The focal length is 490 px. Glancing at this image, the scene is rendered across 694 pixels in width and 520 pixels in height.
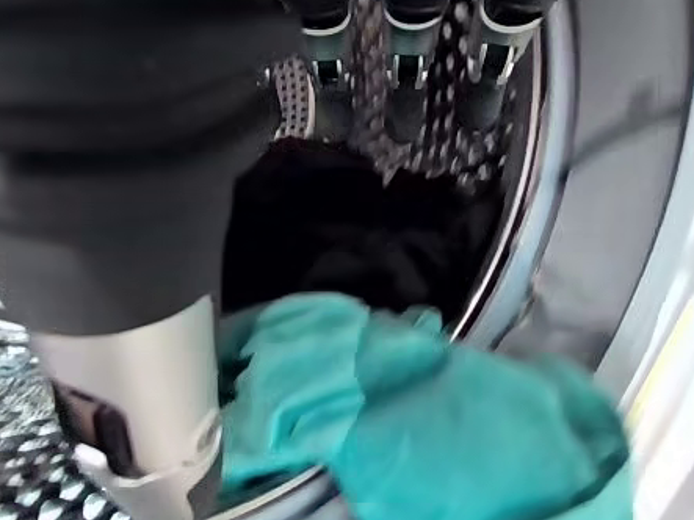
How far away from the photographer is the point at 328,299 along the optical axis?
21.5 cm

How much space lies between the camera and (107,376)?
0.209 ft

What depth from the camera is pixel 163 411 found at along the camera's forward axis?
0.070 m

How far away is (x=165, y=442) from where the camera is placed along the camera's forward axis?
0.238 feet

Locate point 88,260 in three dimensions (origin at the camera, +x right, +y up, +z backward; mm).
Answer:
(-28, 0, -55)

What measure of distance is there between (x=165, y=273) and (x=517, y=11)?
0.098 meters

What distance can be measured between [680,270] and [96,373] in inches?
7.69

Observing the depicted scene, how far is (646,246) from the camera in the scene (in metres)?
0.191

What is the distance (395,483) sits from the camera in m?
0.175

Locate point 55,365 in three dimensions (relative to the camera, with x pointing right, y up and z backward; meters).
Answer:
(-0.037, -0.013, -0.063)

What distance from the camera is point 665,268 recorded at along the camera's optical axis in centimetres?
18.5

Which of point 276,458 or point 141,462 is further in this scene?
point 276,458

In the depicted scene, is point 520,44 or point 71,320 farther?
point 520,44

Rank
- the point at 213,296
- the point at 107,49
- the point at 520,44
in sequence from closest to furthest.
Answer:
the point at 107,49 < the point at 213,296 < the point at 520,44

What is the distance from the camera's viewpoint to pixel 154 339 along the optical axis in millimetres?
63

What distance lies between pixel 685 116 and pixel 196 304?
183 millimetres
